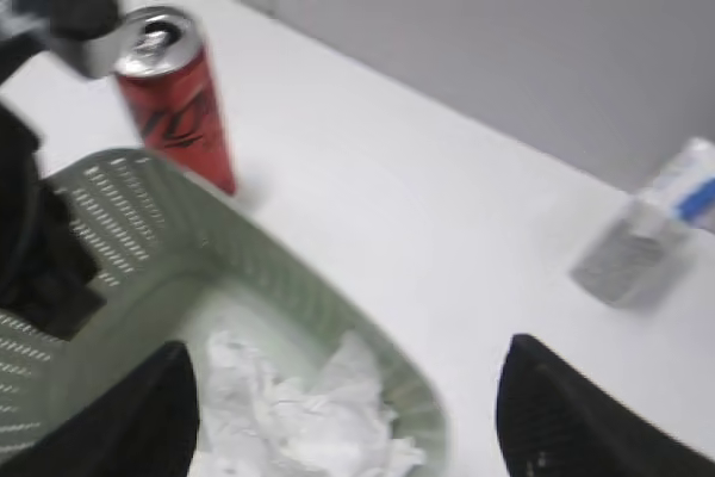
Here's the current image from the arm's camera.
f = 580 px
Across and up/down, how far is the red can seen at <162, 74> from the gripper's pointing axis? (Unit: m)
0.085 left, 0.040 up
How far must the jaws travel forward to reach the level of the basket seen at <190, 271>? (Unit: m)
0.244
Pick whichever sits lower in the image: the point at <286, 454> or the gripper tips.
the point at <286, 454>
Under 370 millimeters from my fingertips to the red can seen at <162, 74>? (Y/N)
Y
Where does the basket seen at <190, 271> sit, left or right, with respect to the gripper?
left
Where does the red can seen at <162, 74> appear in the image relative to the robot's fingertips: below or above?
above
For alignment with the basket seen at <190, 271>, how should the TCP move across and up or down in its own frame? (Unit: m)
0.100 left, 0.086 down
